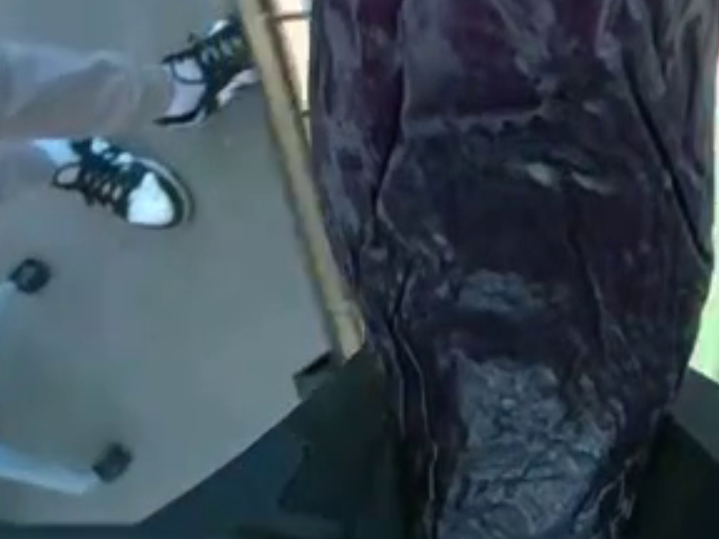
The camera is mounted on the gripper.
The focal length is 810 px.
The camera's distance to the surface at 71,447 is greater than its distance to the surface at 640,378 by 152.4 cm.
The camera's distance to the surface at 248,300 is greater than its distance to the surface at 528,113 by 126.7 cm.
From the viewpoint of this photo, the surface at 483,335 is 7.6 cm away.
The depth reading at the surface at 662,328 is 7.4 cm.
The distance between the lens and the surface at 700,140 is 6.9 cm.
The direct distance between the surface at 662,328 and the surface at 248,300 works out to 127.7 cm.
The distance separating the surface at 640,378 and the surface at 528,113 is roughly 2.8 cm.
